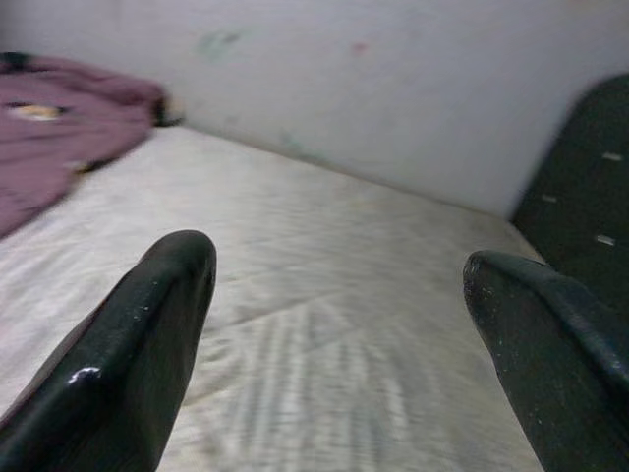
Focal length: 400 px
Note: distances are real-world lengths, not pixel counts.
The segment joining the spot at pixel (254, 366) and the spot at pixel (305, 261) has a length of 30.9 centimeters.
Judging by eye, the spot at pixel (128, 316) is 6.4 centimeters from the camera.
Checking the spot at pixel (305, 261) against the spot at pixel (402, 250), the one with less depth is the spot at pixel (305, 261).
Comparing the spot at pixel (264, 235) and the spot at pixel (313, 303), the smaller distance from the camera belongs to the spot at pixel (313, 303).
The estimated depth of the spot at pixel (254, 366) from the camera is 56.5 centimeters.
The direct distance between the spot at pixel (313, 303) and the spot at pixel (128, 316) works out to 67.1 centimeters.
Relative to the camera, the spot at pixel (209, 253) sits at a depth of 9.8 centimeters.
